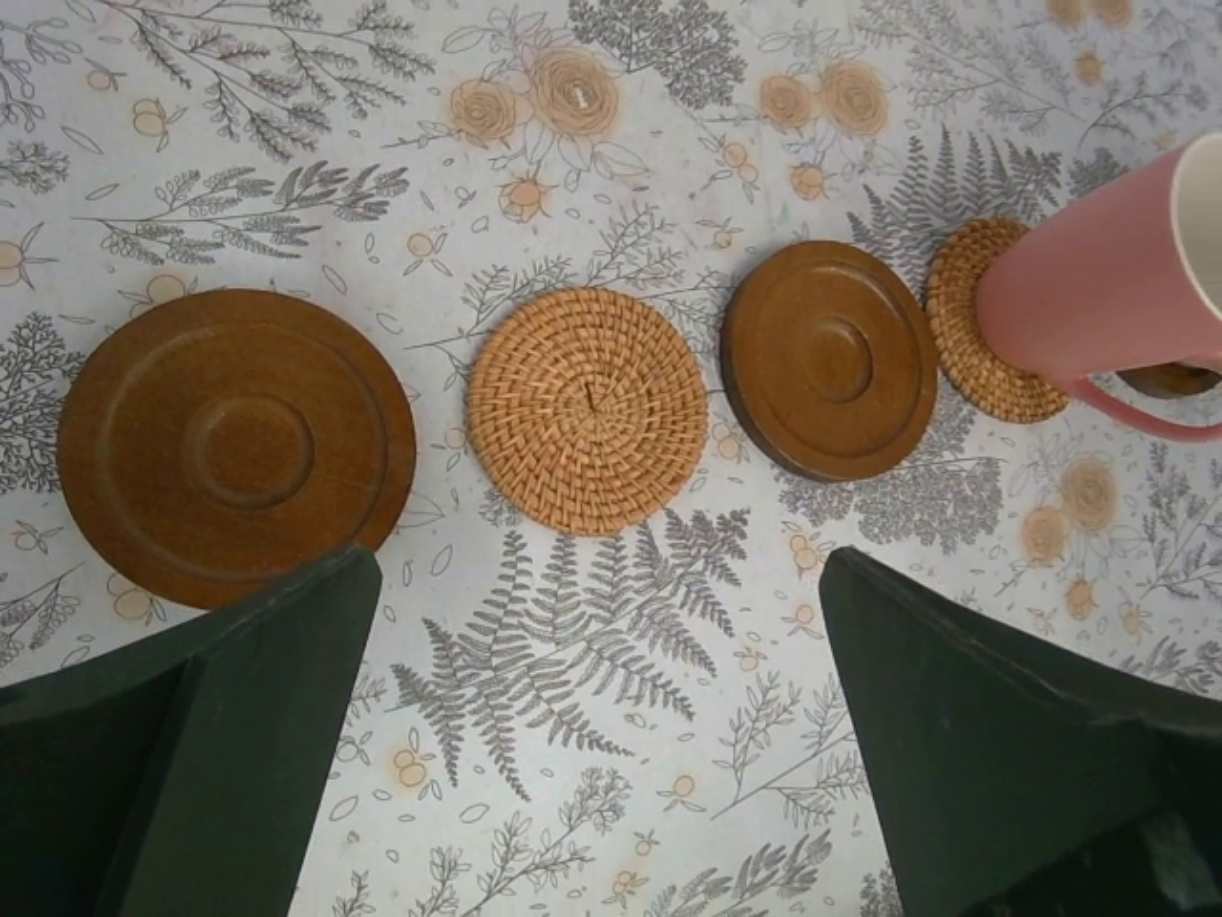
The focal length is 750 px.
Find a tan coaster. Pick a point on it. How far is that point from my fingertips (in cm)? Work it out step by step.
Where the fingertips would meet: at (596, 562), depth: about 14.9 cm
Tan coaster: at (587, 411), depth: about 29.3 cm
Forward = object depth - fingertip depth = 29.3 - 14.9 = 14.4 cm
Right of the fingertips: about -0.8 cm
Down from the fingertips: about -4.1 cm
Total distance = sqrt(forward^2 + right^2 + down^2) = sqrt(14.4^2 + (-0.8)^2 + (-4.1)^2) = 15.0 cm
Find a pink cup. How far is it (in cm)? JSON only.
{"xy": [1110, 287], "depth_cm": 29.1}
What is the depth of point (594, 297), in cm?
29.8
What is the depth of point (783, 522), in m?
0.32
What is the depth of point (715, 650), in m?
0.31
